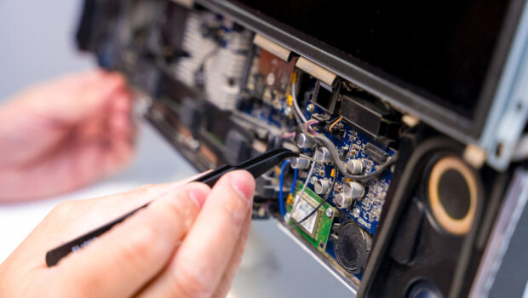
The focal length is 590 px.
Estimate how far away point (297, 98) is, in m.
0.262
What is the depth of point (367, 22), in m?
0.217
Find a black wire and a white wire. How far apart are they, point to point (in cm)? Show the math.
Black wire: pixel (320, 203), depth ≈ 25.0 cm
White wire: pixel (303, 187), depth ≈ 25.9 cm
Difference across the image ≈ 0.9 cm
Depth difference = 25.9 - 25.0 = 0.9 cm
Distance = √(difference across the image² + depth difference²) = √(0.9² + 0.9²) = 1.3 cm
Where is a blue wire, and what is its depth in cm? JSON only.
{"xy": [281, 188], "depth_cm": 26.8}
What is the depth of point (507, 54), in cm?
17.7
